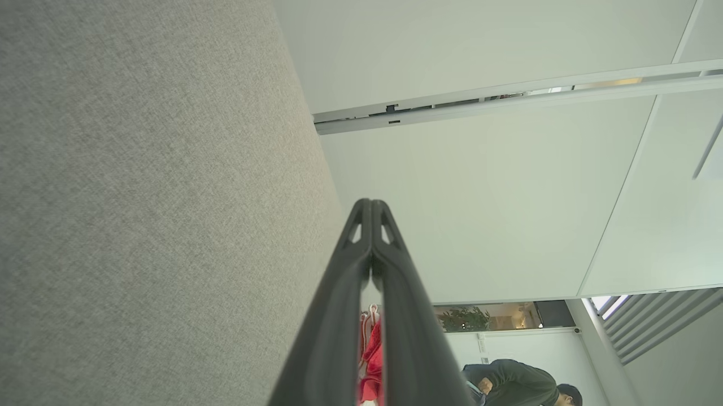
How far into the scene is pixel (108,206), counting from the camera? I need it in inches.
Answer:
5.3
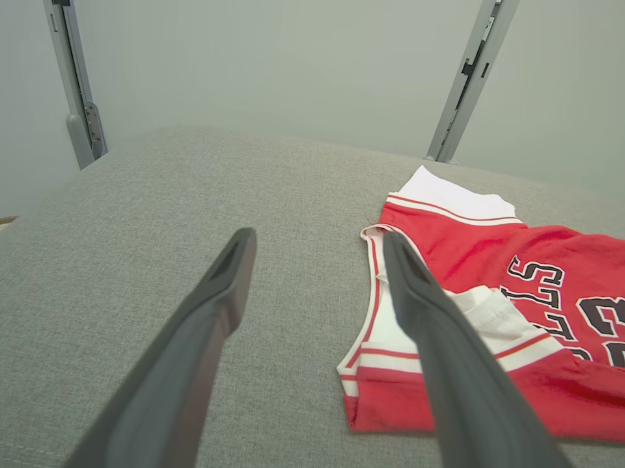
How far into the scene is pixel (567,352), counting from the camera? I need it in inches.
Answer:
9.2
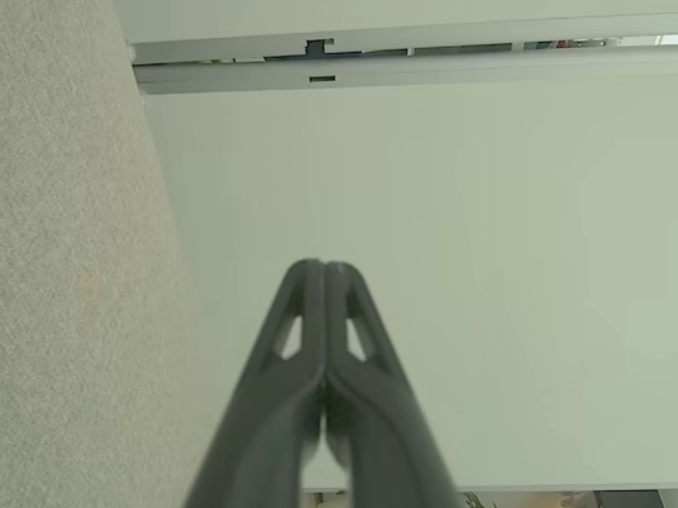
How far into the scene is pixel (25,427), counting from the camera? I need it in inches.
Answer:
10.3
